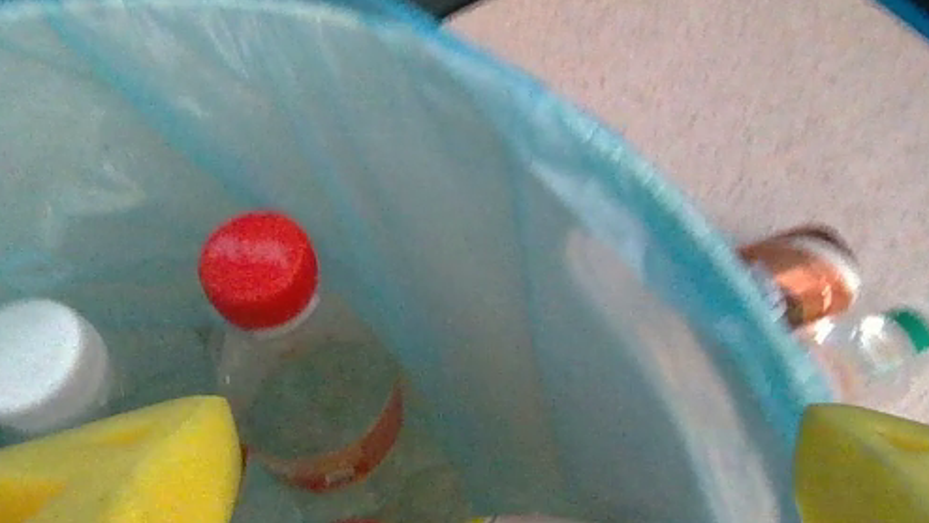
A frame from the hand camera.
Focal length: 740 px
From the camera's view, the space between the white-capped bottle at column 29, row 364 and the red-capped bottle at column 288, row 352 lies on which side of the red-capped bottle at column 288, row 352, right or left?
left
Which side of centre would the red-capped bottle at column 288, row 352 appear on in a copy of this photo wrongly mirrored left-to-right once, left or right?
right
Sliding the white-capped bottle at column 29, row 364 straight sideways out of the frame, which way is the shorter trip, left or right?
left
